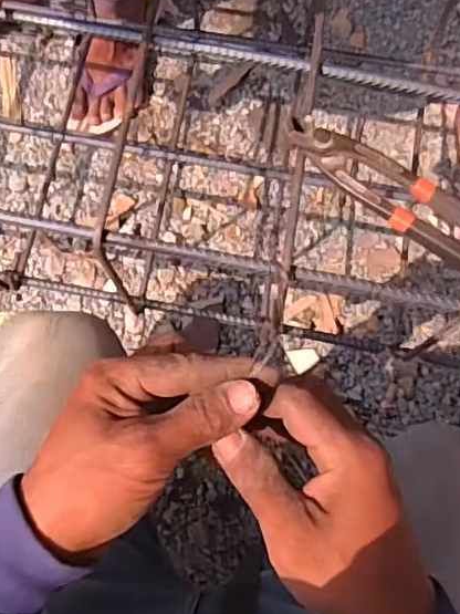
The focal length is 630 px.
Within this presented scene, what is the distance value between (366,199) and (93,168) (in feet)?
1.751

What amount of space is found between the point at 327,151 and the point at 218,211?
0.430 meters

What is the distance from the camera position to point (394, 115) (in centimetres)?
90.9

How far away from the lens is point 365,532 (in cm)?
29.5

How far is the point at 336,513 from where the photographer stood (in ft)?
0.979

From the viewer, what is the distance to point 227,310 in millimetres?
834

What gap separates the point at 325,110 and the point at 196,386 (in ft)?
2.275

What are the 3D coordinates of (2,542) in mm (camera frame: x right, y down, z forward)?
(-100, 102, 282)

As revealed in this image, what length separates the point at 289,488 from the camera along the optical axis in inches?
12.21

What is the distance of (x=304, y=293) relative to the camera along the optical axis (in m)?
0.836

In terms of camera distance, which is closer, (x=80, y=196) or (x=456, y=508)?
(x=456, y=508)

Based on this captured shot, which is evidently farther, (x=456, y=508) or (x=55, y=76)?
(x=55, y=76)

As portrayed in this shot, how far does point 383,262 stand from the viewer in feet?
2.783

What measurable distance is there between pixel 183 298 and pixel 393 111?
0.410m

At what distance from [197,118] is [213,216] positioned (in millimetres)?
154

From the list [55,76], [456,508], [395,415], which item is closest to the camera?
[456,508]

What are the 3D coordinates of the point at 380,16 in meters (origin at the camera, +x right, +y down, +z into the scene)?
(0.231, -0.448, 0.952)

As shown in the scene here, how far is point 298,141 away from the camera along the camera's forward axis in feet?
1.456

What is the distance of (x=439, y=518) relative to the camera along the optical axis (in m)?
0.527

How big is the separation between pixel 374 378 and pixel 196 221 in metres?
0.309

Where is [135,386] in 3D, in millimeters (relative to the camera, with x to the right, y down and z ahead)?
(-46, 37, 306)

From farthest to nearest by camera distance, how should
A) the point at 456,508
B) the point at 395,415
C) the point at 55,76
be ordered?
1. the point at 55,76
2. the point at 395,415
3. the point at 456,508

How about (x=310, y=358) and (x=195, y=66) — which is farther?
(x=195, y=66)
